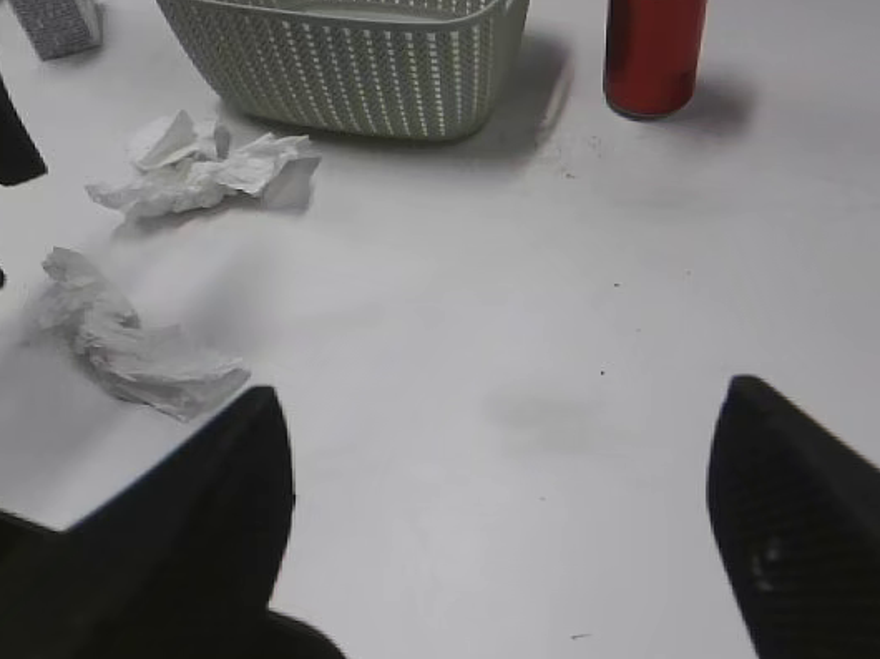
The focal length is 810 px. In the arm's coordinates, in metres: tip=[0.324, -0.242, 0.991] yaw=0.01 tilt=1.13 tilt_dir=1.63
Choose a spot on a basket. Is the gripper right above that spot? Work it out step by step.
Basket: pixel (362, 22)
Where the gripper would land: below the image
Offset right in the image ≈ -0.072 m
Offset up in the image ≈ 0.286 m
Image right, in the arm's axes = (cos(yaw), sin(yaw)) = (cos(0.01), sin(0.01)) = (1.000, 0.010)
Image up, in the arm's axes = (-sin(yaw), cos(yaw)) = (-0.010, 1.000)
Move = offset right · image right + offset up · image up = -0.072 · (1.000, 0.010) + 0.286 · (-0.010, 1.000) = (-0.075, 0.285) m
New position = tip + move = (0.324, -0.242) + (-0.075, 0.285) = (0.249, 0.043) m
Length of the move = √((-0.075)² + 0.285²) = 0.295 m
Lined up (within 0.02 m)? 0.295 ≥ 0.02, so no
